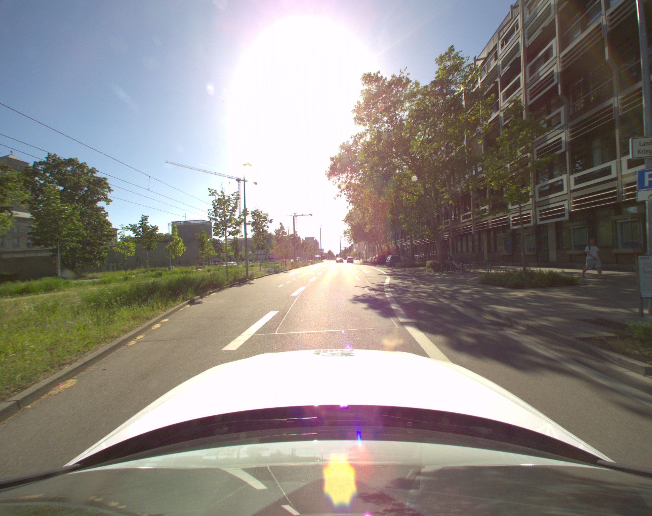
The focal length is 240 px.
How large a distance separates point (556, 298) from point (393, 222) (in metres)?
37.3

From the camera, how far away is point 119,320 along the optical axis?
5.26 m

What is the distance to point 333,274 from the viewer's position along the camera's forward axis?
838 inches

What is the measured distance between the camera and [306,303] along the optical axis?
801cm

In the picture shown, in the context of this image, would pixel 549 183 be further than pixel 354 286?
Yes

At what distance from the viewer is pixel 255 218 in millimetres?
22513

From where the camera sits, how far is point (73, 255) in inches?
1250

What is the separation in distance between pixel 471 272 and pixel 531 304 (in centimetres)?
1110

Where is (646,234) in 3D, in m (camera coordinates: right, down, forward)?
(15.08, -1.05, 11.66)

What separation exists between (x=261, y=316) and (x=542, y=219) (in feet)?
68.3

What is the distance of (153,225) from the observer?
23.5 meters

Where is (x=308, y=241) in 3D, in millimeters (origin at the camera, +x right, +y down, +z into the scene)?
(-5823, -3901, 63452)

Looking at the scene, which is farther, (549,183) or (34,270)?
(34,270)

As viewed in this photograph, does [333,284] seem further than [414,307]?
Yes

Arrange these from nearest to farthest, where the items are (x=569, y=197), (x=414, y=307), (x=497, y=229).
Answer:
1. (x=414, y=307)
2. (x=569, y=197)
3. (x=497, y=229)

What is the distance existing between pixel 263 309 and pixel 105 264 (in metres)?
49.9

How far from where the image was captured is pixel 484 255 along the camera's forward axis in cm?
2443

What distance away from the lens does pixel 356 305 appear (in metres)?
7.69

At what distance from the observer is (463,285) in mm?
11160

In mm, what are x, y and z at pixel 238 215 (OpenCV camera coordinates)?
(-5861, -2601, 15523)

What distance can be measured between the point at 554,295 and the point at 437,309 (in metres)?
3.92

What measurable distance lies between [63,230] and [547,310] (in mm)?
24609

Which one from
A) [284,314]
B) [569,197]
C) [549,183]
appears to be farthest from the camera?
[549,183]
